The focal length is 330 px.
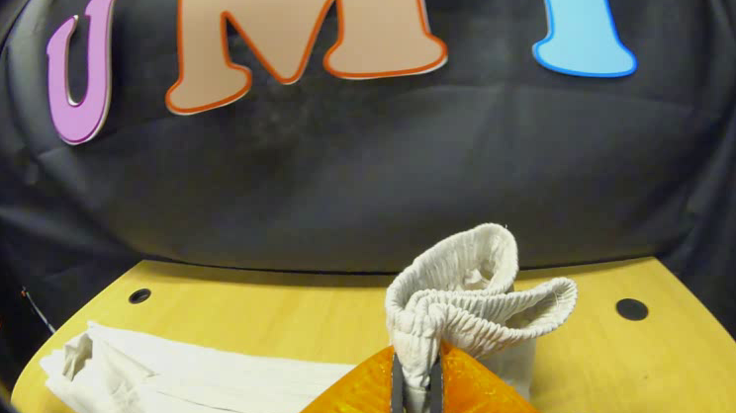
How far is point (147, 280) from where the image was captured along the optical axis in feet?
1.477

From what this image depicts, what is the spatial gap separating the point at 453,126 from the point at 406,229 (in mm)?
139

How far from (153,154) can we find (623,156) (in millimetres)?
578

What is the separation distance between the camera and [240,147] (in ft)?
1.050

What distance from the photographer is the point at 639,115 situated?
25.0cm

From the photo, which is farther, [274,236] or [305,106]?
[274,236]

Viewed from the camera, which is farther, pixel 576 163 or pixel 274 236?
pixel 274 236

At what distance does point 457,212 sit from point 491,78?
0.543ft

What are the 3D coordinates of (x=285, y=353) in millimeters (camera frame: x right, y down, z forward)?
(-93, 176, 297)

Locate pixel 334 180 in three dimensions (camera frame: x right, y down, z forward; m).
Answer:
(-0.035, -0.031, 0.331)

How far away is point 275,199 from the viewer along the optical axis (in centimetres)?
35.2

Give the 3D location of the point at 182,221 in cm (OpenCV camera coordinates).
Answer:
(-26.0, 2.2, 38.6)

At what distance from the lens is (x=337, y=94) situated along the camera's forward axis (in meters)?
0.282

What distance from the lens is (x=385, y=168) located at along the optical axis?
0.317 m

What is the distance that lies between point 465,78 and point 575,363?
33.6cm

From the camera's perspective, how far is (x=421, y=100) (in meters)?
0.279

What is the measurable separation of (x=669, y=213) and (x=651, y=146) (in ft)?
0.554

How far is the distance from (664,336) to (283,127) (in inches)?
19.84

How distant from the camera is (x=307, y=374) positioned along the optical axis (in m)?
0.262

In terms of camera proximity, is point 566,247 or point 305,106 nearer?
point 305,106

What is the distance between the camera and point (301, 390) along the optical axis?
0.241m
